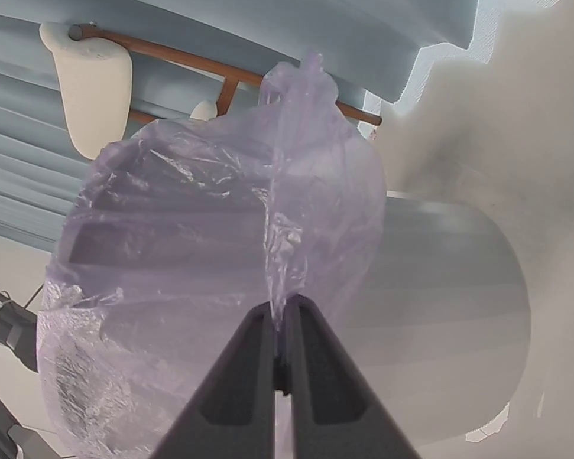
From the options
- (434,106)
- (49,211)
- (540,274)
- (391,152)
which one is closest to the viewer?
(540,274)

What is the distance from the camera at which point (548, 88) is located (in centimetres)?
33.7

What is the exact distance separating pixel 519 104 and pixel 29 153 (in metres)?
1.458

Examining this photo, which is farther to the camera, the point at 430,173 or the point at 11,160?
the point at 11,160

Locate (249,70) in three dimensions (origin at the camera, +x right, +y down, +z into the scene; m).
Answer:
(-0.082, -0.338, 0.596)

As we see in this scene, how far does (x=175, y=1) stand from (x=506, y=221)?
0.656 m

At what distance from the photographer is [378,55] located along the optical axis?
0.560 meters

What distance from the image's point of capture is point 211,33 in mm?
536

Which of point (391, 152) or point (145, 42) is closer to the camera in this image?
point (145, 42)

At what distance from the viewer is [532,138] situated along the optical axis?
1.213 feet

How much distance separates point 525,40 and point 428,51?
0.766 ft

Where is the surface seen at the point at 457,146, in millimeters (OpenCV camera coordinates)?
(316, -140, 503)

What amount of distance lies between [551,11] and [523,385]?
0.565 metres

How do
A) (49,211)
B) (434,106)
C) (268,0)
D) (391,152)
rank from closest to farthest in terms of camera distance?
(268,0), (434,106), (391,152), (49,211)

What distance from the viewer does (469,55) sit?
1.561 feet

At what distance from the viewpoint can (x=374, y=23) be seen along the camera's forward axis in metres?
0.518

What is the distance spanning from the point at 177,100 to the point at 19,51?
0.467 meters

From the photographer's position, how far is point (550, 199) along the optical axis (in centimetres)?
34.5

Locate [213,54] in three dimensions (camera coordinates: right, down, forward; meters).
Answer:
(-0.160, -0.362, 0.562)

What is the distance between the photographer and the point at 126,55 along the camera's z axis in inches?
19.80

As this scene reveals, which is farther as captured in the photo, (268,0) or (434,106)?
(434,106)

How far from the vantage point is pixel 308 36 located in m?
0.506

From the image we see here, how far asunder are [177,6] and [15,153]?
1.023m
